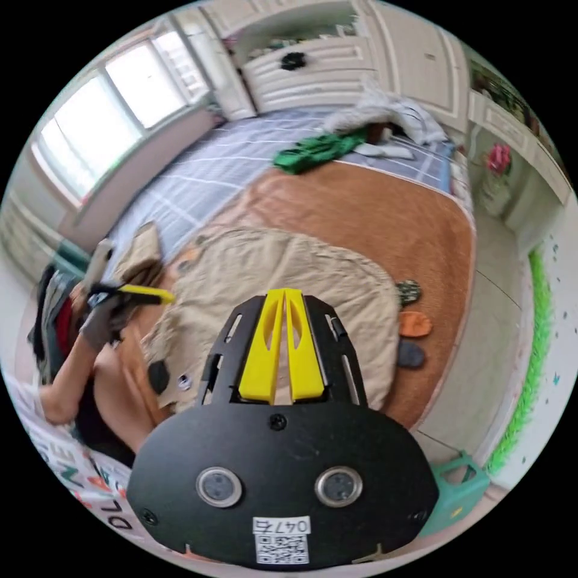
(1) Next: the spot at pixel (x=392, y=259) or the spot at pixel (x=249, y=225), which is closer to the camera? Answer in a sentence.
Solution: The spot at pixel (x=392, y=259) is closer to the camera.
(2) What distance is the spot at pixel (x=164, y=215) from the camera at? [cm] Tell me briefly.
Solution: Close to 65.2 cm.
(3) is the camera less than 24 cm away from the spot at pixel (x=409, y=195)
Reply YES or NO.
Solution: NO
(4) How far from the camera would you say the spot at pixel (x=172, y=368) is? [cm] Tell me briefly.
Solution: Roughly 29.6 cm from the viewpoint.
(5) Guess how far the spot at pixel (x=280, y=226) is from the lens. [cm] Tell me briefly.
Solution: Maybe 39.2 cm.
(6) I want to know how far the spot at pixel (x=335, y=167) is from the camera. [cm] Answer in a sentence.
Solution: The spot at pixel (x=335, y=167) sits about 43.9 cm away.
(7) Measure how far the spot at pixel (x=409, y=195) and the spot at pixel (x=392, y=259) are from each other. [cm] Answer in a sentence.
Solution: My estimate is 22.7 cm.
